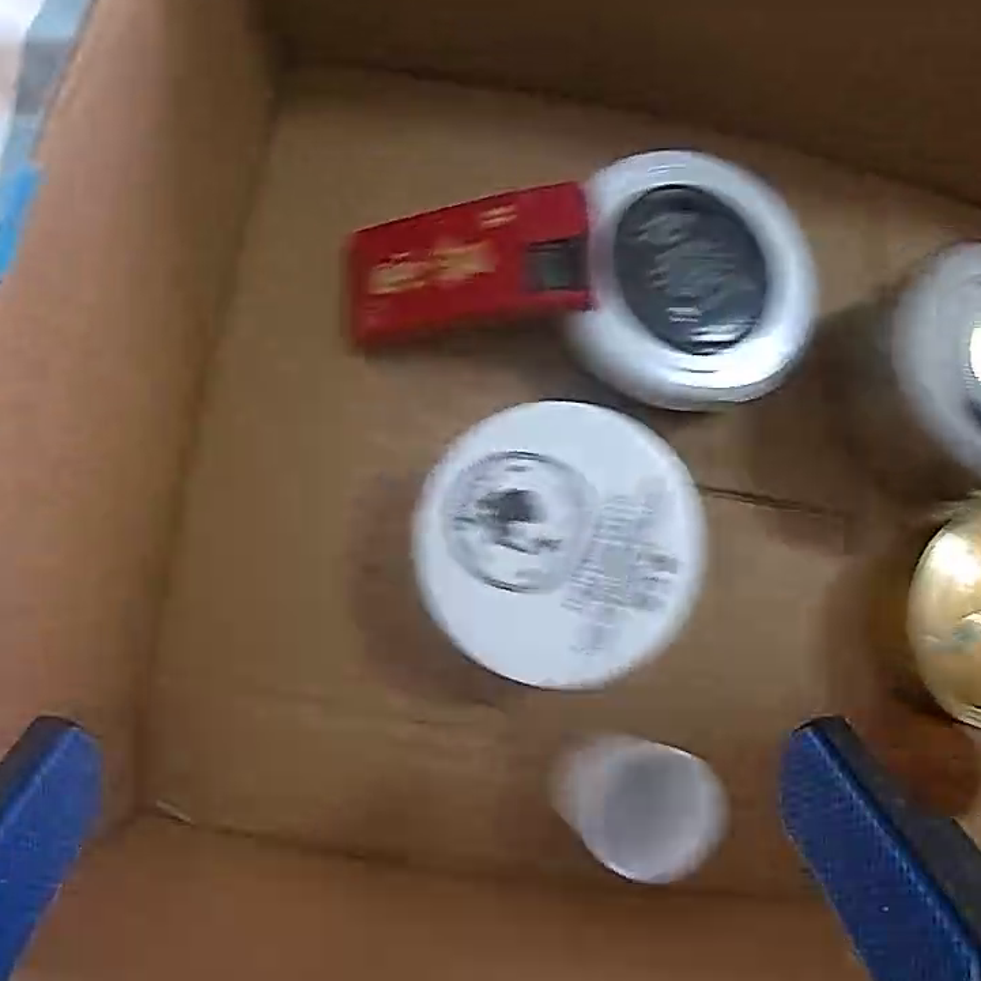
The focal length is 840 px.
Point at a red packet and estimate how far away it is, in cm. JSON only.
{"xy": [466, 270], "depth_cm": 21.2}
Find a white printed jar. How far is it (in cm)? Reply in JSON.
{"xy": [558, 562], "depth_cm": 19.0}
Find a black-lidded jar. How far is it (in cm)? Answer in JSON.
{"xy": [695, 274], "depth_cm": 21.1}
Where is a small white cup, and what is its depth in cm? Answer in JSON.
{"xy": [642, 804], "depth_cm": 18.0}
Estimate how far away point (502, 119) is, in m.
0.25
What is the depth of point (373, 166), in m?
0.24
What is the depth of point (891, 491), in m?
0.23
